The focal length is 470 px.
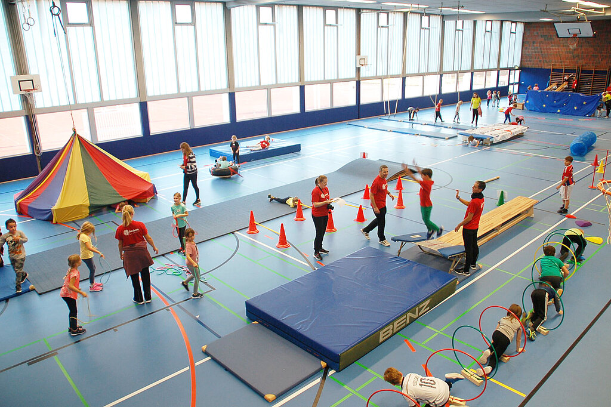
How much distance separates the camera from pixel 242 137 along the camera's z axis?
74.6 feet

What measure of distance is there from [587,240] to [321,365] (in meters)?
7.35

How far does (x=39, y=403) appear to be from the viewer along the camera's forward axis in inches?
233

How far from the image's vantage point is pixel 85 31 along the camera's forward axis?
1680cm

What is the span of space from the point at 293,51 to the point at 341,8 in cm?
415

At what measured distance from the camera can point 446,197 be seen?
13422 millimetres

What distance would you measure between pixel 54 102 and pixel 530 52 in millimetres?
37282

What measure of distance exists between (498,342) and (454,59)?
104ft

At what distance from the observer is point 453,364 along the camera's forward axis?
640cm

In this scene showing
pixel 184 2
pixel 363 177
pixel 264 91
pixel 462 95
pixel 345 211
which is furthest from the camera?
pixel 462 95

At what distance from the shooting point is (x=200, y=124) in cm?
2136

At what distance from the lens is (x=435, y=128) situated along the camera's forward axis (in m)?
24.5

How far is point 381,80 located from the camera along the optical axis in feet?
94.7

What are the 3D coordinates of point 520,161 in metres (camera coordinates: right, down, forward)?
(8.02, -1.57, 17.53)

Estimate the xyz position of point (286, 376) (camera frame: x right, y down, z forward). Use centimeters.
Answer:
(-26, 228, 617)

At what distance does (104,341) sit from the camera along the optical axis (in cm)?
715

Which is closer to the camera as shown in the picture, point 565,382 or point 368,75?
point 565,382

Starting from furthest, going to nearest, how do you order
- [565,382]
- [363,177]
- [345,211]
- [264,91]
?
1. [264,91]
2. [363,177]
3. [345,211]
4. [565,382]

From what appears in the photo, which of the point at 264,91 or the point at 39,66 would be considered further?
the point at 264,91

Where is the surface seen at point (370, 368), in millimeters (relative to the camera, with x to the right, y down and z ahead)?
(887, 2259, 6422)

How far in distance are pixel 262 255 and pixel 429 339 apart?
4.16 metres

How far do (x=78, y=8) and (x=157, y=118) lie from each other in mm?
11315

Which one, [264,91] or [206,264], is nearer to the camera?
[206,264]
